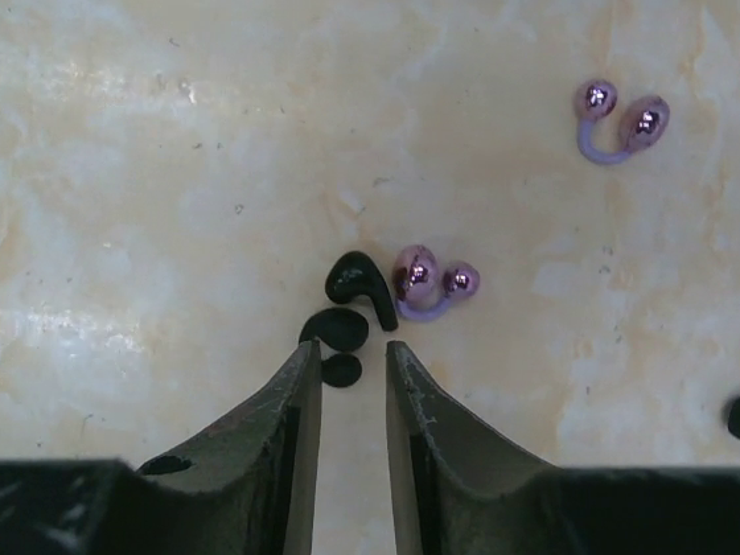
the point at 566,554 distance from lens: 1.4 in
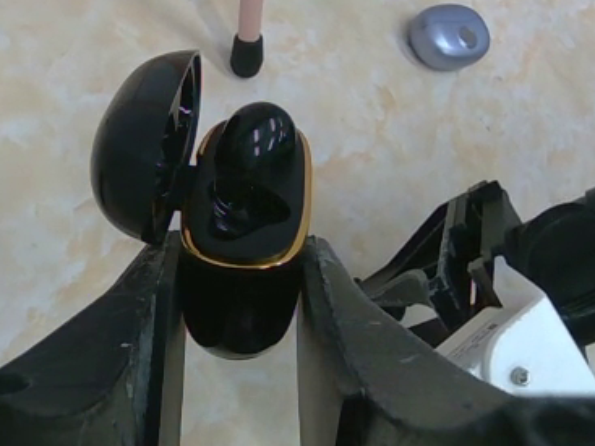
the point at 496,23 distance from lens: 22.3 in
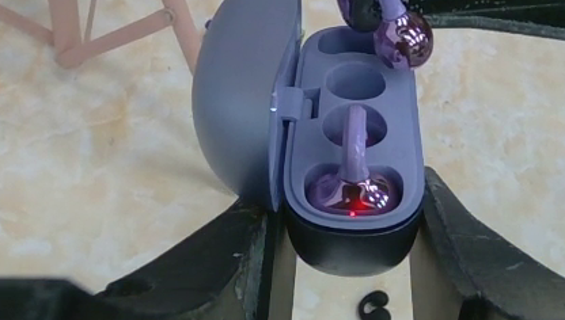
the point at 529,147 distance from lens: 21.4 in
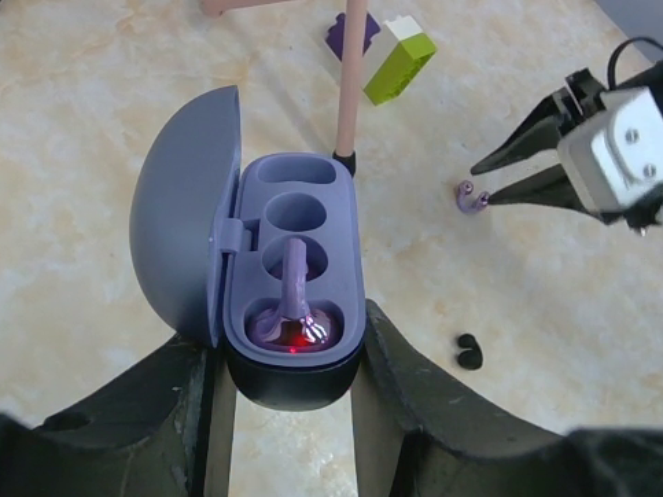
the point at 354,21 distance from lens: 14.9 in
